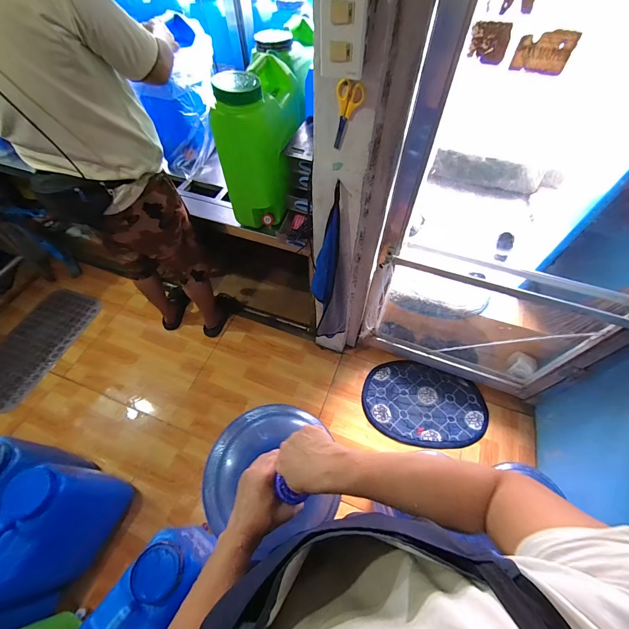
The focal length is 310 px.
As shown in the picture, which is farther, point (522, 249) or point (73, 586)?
point (522, 249)

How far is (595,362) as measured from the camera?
1.004m

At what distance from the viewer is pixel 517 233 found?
1861 mm

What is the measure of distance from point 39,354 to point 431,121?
5.824 ft

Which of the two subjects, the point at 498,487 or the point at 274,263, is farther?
the point at 274,263

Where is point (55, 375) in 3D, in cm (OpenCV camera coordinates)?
(-118.7, 27.8, 141.2)

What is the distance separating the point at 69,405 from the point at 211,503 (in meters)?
1.231

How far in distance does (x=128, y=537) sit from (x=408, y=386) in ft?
4.029

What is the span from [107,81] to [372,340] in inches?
48.60

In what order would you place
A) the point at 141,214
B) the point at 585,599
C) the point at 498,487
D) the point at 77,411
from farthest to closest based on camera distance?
the point at 77,411 → the point at 141,214 → the point at 498,487 → the point at 585,599

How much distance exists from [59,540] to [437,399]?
4.682 feet

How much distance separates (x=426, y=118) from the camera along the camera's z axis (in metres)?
0.648

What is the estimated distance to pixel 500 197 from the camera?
2.174 m

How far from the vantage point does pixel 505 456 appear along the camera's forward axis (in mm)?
1240

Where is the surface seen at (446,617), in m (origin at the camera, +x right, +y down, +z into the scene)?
(0.080, 0.184, 0.187)

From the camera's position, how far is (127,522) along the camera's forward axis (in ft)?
3.695

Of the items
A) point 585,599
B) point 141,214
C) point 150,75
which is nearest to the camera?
point 585,599

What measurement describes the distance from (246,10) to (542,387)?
189.3 centimetres

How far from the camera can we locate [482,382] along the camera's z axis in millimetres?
1405

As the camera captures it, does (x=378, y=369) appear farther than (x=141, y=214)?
Yes

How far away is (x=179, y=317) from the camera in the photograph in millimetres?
1587

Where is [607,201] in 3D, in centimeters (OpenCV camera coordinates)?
(97.5, -37.6, 102.4)

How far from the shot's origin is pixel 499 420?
4.342 ft
